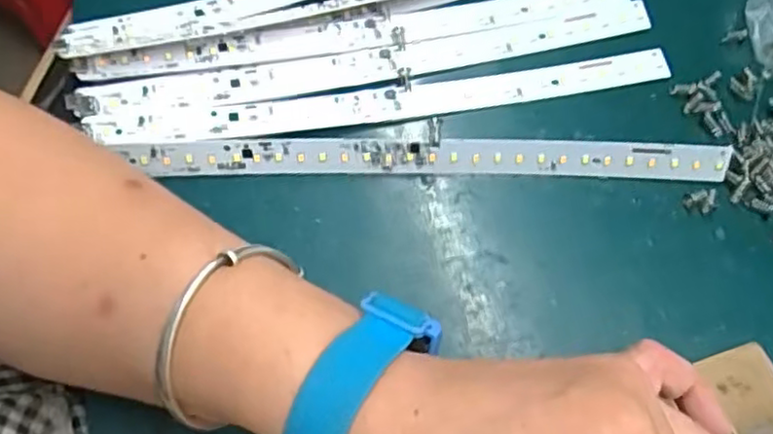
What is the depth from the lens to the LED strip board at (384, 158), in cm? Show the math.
Opposite edges: (121, 154), (729, 162)
Physical size across the line of sight ≈ 27.9 cm
Size in the image = √((729 - 121)² + (162 - 154)²) = 608 px
Focal length ≈ 670 px
Distance from the camera = focal length · physical size / size in the image = 670 · 27.9 / 608 = 30.7 cm
